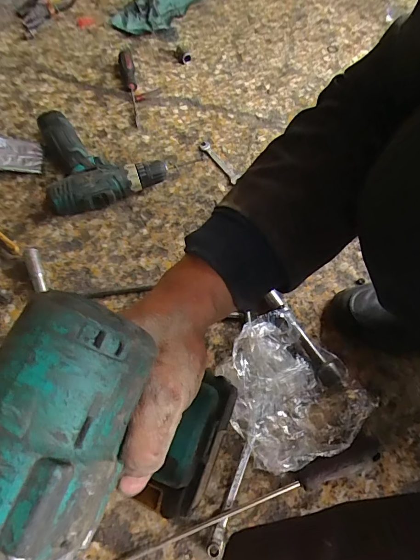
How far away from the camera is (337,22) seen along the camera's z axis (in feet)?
3.015

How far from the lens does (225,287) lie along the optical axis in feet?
0.719

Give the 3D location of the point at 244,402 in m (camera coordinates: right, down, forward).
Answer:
(0.043, 0.153, 0.436)

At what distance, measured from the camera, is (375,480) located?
1.393 feet

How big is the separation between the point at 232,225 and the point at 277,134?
55.2 cm

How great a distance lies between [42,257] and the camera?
53.7cm

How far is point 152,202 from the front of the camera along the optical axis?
602 mm

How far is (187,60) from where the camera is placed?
2.577 feet

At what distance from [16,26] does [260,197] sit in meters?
0.898

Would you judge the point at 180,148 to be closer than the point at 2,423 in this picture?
No

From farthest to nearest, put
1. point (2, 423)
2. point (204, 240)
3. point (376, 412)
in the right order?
point (376, 412)
point (204, 240)
point (2, 423)

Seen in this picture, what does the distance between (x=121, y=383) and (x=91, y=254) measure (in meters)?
0.457

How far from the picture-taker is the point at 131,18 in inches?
32.66

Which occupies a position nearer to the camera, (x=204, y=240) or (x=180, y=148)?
(x=204, y=240)

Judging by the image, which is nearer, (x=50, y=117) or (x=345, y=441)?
(x=345, y=441)

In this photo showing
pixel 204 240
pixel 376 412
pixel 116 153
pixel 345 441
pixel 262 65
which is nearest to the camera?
pixel 204 240

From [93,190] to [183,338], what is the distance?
432mm

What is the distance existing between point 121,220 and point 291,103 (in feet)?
1.485

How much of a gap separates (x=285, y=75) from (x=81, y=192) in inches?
21.94

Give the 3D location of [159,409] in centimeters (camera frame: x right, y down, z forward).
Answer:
(-2.4, 6.0, 16.3)

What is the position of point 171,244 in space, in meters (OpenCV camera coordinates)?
(-0.062, -0.057, 0.563)

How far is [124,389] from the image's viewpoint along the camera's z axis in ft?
0.422

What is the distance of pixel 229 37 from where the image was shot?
0.868 meters
